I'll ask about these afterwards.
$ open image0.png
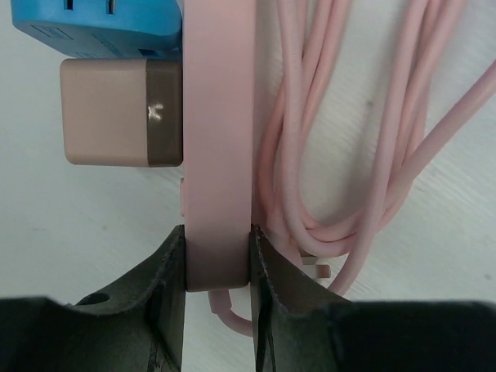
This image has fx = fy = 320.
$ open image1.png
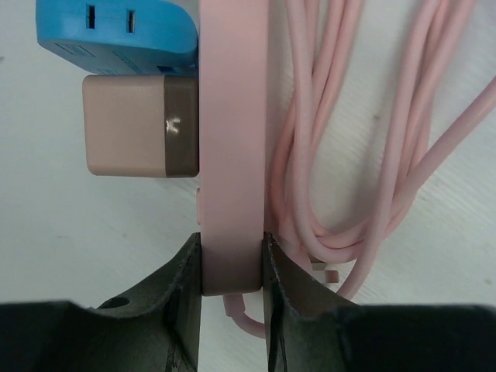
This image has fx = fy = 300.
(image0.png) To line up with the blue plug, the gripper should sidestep left.
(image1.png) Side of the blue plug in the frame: left.
